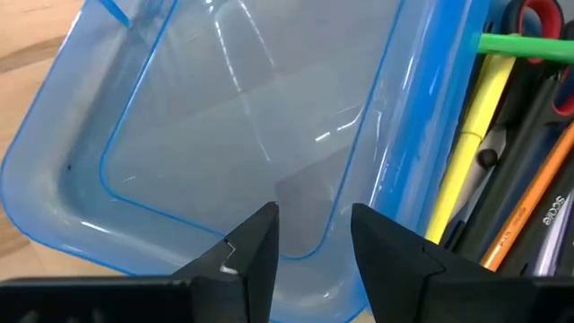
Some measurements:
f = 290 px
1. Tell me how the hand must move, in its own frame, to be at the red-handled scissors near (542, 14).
right by 14.6 centimetres, up by 8.1 centimetres and forward by 10.4 centimetres
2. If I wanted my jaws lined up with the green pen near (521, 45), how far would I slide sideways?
right by 11.6 centimetres
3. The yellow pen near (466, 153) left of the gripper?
no
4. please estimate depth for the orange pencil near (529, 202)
16.6 centimetres
